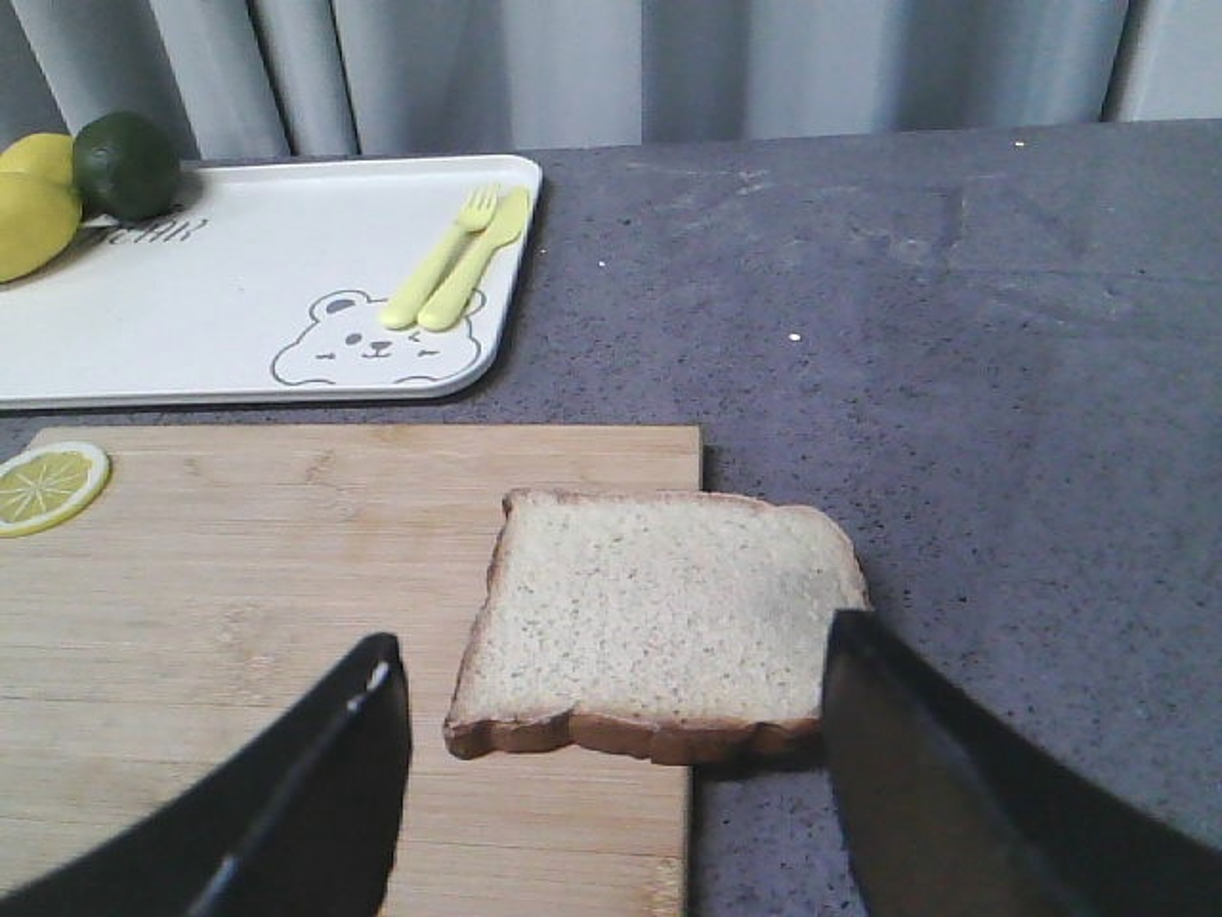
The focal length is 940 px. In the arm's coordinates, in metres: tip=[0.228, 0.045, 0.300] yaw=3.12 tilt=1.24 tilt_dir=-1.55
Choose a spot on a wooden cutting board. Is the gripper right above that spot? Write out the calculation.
Wooden cutting board: pixel (239, 553)
Spot straight below the gripper: below the picture
Error right in the picture: about -0.178 m
Error up in the picture: about 0.201 m
Picture right, in the arm's axes = (cos(yaw), sin(yaw)) = (cos(3.12), sin(3.12)) = (-1.000, 0.022)
Picture up, in the arm's axes = (-sin(yaw), cos(yaw)) = (-0.022, -1.000)
Move = error right * picture right + error up * picture up = -0.178 * (-1.000, 0.022) + 0.201 * (-0.022, -1.000) = (0.174, -0.205) m
New position = tip + move = (0.228, 0.045) + (0.174, -0.205) = (0.402, -0.160) m
Distance to move = sqrt(0.174^2 + (-0.205)^2) = 0.269 m
Lined up (within 0.02 m)? 0.269 >= 0.02, so no
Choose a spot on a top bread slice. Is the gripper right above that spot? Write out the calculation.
Top bread slice: pixel (652, 625)
Spot straight below the gripper: below the picture
Error right in the picture: about -0.008 m
Error up in the picture: about 0.140 m
Picture right, in the arm's axes = (cos(yaw), sin(yaw)) = (cos(3.12), sin(3.12)) = (-1.000, 0.022)
Picture up, in the arm's axes = (-sin(yaw), cos(yaw)) = (-0.022, -1.000)
Move = error right * picture right + error up * picture up = -0.008 * (-1.000, 0.022) + 0.140 * (-0.022, -1.000) = (0.005, -0.140) m
New position = tip + move = (0.228, 0.045) + (0.005, -0.140) = (0.233, -0.095) m
Distance to move = sqrt(0.005^2 + (-0.140)^2) = 0.140 m
Lined up (within 0.02 m)? 0.140 >= 0.02, so no
